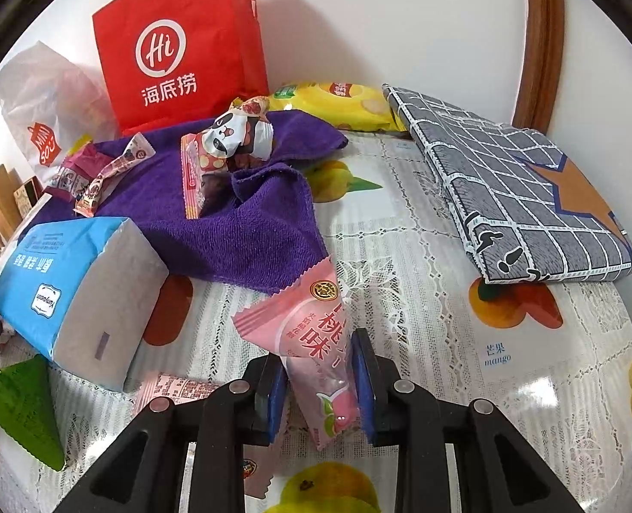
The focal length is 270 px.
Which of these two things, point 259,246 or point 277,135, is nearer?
point 259,246

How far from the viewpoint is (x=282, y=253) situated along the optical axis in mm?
141

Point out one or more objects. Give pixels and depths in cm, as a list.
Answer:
- pink peach-flavour sachet [311, 338]: 9.2 cm

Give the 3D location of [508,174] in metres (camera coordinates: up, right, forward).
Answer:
(0.084, 0.190, 0.202)

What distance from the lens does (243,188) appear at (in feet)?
0.53

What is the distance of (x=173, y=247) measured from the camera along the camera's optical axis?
0.14 meters

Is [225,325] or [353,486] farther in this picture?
[225,325]

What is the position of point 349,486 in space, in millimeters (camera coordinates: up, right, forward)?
(-94, 13, 77)

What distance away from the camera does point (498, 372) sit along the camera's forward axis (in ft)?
0.33

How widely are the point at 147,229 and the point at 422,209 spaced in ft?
0.62

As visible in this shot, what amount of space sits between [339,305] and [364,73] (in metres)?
0.40

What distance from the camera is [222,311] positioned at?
0.14 meters

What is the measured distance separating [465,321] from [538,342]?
2.12 inches

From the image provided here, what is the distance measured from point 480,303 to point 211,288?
0.520 feet

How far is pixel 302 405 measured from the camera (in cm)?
8.9

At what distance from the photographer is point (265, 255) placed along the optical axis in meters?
0.14

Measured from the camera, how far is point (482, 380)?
0.10m

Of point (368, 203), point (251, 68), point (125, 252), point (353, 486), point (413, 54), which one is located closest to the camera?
point (353, 486)
